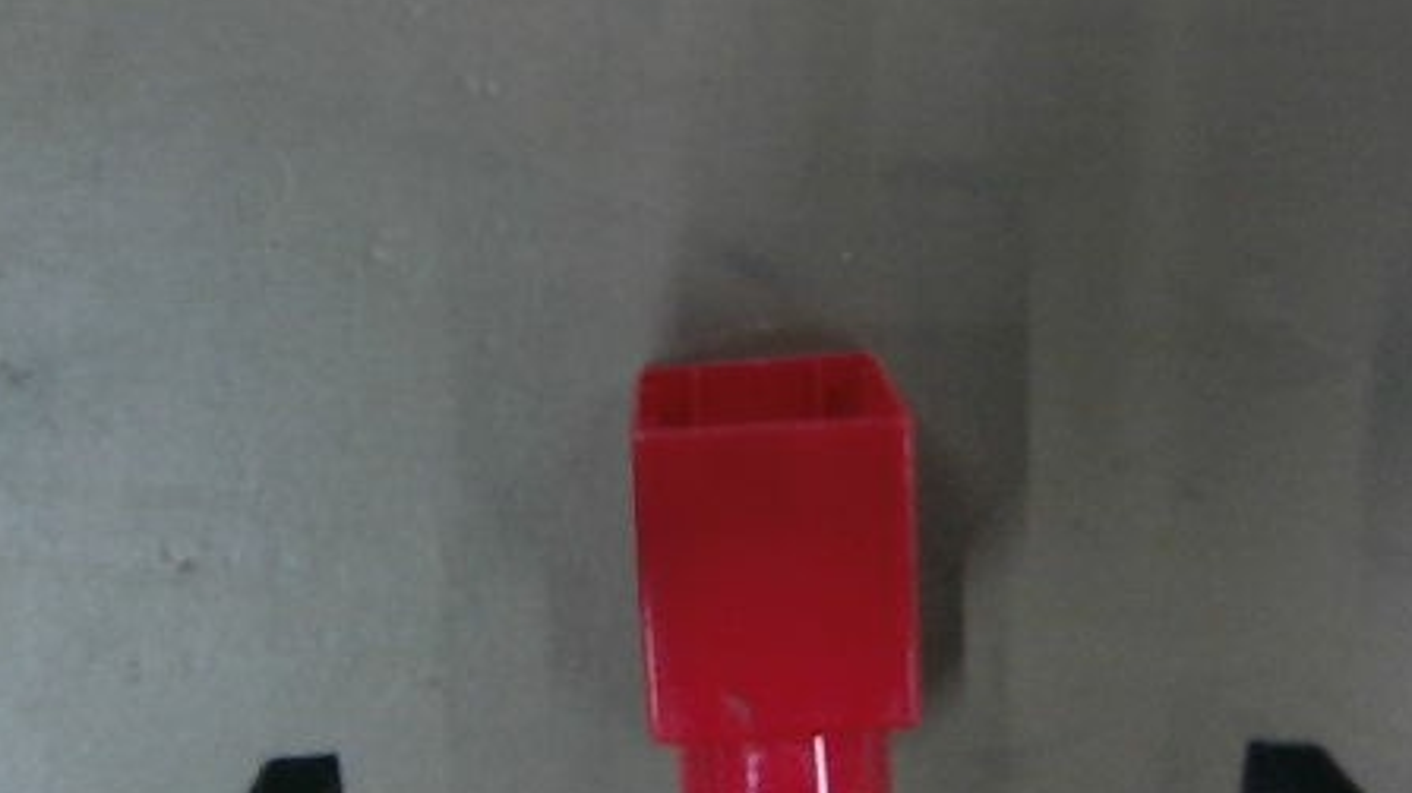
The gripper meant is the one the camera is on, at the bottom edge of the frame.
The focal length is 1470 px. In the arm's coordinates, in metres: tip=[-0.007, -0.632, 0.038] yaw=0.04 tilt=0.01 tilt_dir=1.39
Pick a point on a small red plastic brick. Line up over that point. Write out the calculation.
Small red plastic brick: at (772, 459)
Spot straight below the gripper: (779, 753)
Gap right in the picture: about 0.000 m
Gap up in the picture: about 0.034 m
Picture right, in the arm's axes = (cos(yaw), sin(yaw)) = (cos(0.04), sin(0.04)) = (0.999, 0.040)
Picture up, in the arm's axes = (-sin(yaw), cos(yaw)) = (-0.040, 0.999)
Move = gap right * picture right + gap up * picture up = 0.000 * (0.999, 0.040) + 0.034 * (-0.040, 0.999) = (-0.001, 0.034) m
New position = tip + move = (-0.007, -0.632) + (-0.001, 0.034) = (-0.008, -0.598) m
Length of the move = sqrt((-0.001)^2 + 0.034^2) = 0.034 m
Lined up to begin with (within 0.02 m)? 0.034 >= 0.02, so no
